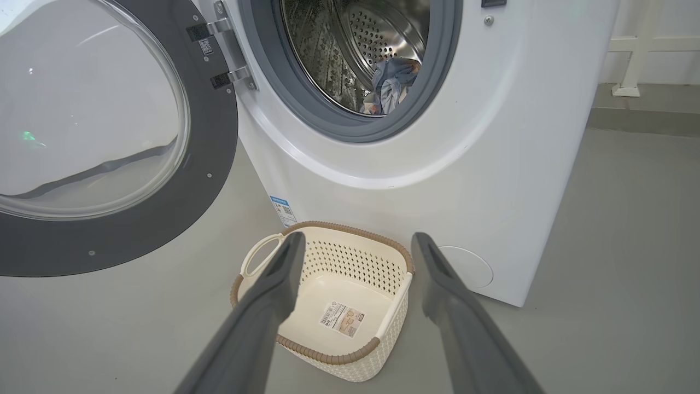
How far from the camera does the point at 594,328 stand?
0.402 metres

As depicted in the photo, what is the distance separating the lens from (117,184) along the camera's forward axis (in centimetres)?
38.7

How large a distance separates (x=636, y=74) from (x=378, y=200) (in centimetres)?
92.1

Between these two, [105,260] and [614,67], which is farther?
[614,67]

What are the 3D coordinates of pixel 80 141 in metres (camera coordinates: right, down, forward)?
(-0.358, -0.071, 0.347)

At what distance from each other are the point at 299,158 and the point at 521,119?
1.198 feet

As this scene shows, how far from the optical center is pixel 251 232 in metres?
0.777

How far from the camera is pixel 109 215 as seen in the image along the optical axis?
38.4 centimetres

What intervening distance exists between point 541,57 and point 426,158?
0.174m

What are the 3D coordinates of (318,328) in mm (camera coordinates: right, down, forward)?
(-55, 247, 496)

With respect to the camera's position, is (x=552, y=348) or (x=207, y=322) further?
(x=207, y=322)

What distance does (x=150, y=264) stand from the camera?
2.508 feet

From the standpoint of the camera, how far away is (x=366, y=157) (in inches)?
17.36

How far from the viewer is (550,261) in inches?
19.99

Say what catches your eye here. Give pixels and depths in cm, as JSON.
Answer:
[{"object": "grey gasket", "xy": [350, 123], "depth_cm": 44.2}, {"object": "clothes", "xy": [391, 84], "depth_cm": 49.1}]

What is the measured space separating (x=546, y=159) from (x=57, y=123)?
0.579 m

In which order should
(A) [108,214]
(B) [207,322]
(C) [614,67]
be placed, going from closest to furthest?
(A) [108,214]
(B) [207,322]
(C) [614,67]

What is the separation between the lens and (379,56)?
0.633 metres
